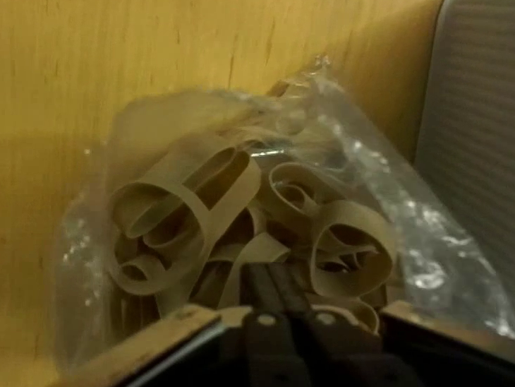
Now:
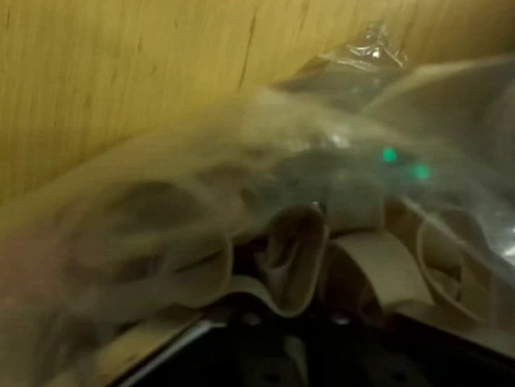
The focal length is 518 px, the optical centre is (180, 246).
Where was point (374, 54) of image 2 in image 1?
[321, 77]
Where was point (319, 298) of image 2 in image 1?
moved
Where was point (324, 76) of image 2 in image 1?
[285, 96]
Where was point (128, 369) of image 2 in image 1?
on the gripper
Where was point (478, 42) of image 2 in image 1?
[397, 63]
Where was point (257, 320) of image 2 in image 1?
on the gripper
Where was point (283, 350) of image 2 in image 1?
on the gripper
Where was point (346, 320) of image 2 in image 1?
on the gripper
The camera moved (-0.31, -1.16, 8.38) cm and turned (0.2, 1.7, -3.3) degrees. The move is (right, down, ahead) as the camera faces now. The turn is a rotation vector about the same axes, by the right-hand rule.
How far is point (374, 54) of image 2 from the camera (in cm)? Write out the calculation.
In image 1: (321, 77)
Lens distortion: small
Without the rotation = (321, 77) rotated by (-0.2, -1.7, 3.3) degrees = (314, 88)
Shift in x = 314 − 374 = -60 px
Pixels from centre = 314 − 180 = 134 px
Depth = (focal length × move right − pixels from centre × move ahead) ÷ shift = (518 × (-0.31) − 134 × 8.38) ÷ (-60) = (-160.58 − 1122.92) ÷ (-60) = -1283.5 ÷ (-60) = 21.4 cm
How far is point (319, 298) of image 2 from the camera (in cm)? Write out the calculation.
In image 1: it moved, so can't triangulate
Estimated depth ≈ 14.3 cm
